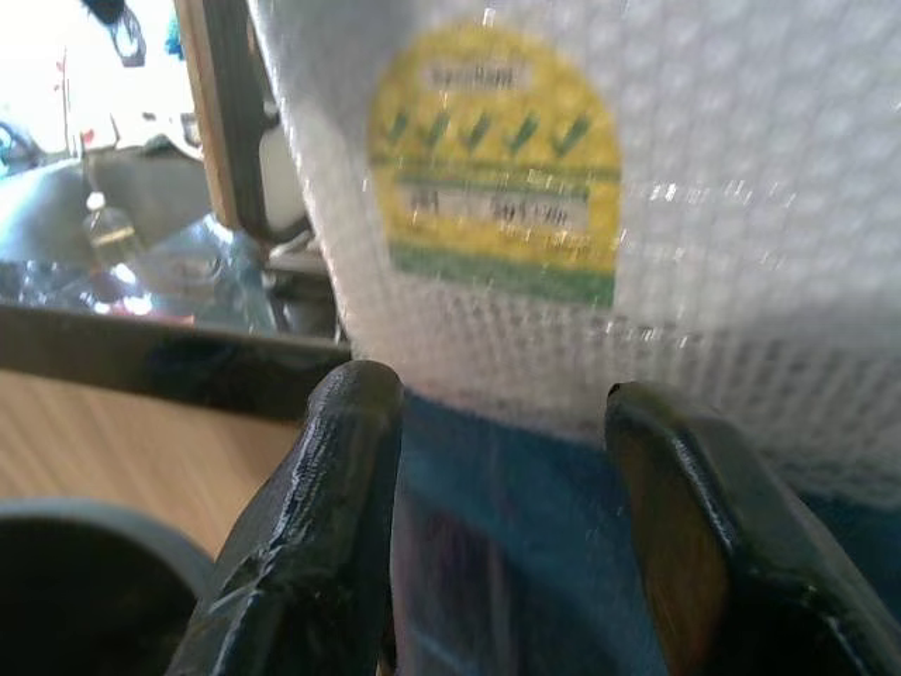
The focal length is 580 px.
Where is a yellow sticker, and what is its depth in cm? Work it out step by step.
Location: (493, 157)
Edges: (484, 279), (509, 27)
Apparent size = √((509 − 484)² + (279 − 27)²) = 253 px
Actual size ≈ 7.5 cm
Depth = focal length × actual size / apparent size = 580 × 7.5 / 253 = 17.2 cm
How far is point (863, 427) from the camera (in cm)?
17.9
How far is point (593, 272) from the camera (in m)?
0.169
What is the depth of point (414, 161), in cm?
17.1
